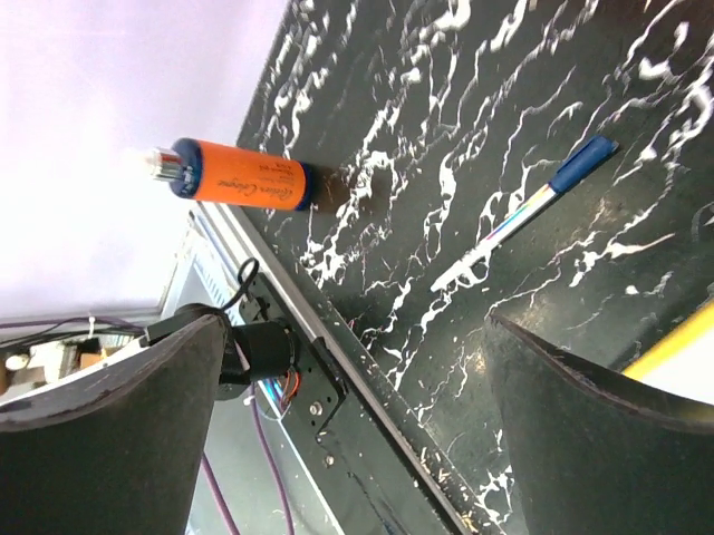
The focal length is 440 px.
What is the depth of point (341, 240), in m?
0.446
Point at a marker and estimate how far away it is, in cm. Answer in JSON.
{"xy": [598, 149], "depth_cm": 27.2}
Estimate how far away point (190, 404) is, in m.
0.116
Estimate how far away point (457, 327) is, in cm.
35.3
